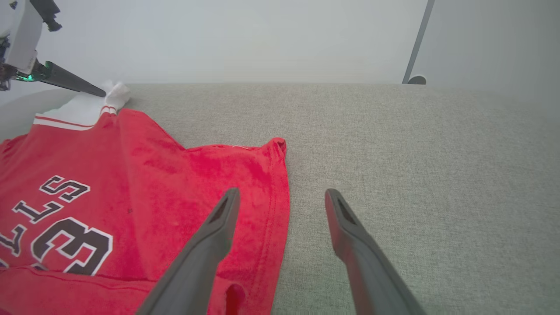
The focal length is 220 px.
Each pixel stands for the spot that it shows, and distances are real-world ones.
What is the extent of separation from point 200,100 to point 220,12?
0.890ft

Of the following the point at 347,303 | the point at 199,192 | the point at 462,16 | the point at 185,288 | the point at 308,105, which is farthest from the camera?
the point at 462,16

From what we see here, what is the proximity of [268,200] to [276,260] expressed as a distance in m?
0.05

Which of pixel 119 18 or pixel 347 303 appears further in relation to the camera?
pixel 119 18

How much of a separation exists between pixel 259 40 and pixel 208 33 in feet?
0.40

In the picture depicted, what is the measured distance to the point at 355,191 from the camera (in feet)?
0.64

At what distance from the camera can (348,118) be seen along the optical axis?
0.882 feet

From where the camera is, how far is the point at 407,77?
0.52 metres

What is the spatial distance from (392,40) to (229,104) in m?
0.38

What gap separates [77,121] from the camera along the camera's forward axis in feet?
1.00

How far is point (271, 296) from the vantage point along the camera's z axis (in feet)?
0.48

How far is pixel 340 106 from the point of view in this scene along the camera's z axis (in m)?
0.29

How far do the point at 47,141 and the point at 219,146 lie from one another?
249mm

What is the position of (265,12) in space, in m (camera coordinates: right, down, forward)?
(-0.030, -0.309, 0.451)

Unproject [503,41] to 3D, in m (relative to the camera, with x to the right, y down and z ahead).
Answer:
(0.506, -0.266, 0.461)

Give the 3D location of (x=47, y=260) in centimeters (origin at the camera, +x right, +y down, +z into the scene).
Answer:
(-19.3, 8.4, 17.0)

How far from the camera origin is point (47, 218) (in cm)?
19.9

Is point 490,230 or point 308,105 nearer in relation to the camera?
point 490,230

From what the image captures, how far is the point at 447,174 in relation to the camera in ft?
0.66

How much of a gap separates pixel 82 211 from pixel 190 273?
0.21m

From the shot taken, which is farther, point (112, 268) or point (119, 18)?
point (119, 18)

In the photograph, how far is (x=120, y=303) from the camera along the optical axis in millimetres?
139

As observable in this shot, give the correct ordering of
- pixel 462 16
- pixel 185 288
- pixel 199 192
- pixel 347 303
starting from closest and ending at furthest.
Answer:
1. pixel 185 288
2. pixel 347 303
3. pixel 199 192
4. pixel 462 16
